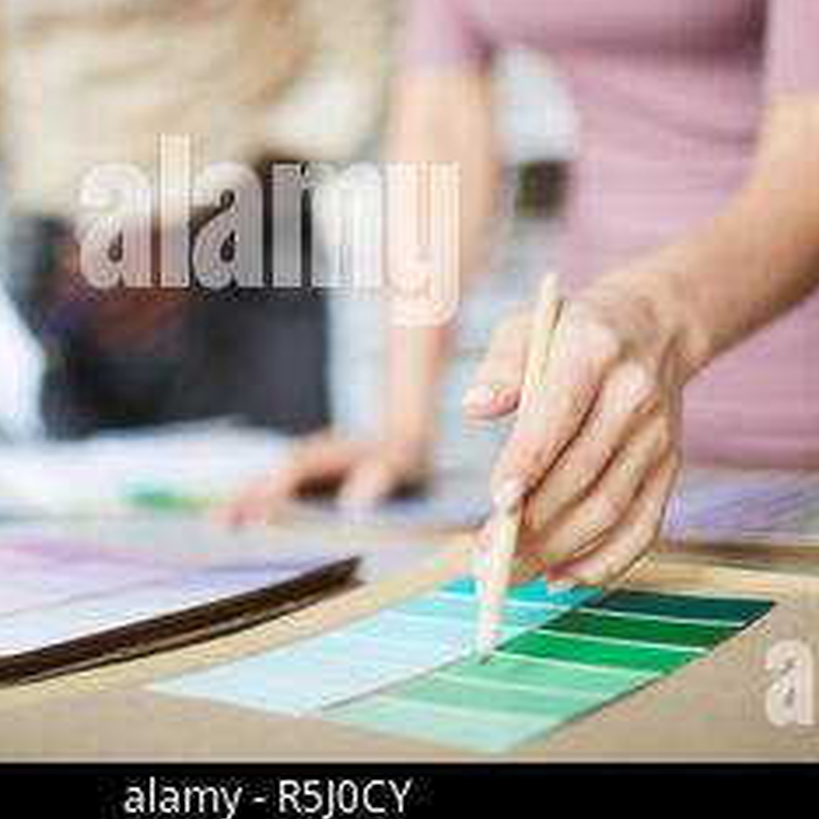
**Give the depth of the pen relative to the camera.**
723 millimetres.

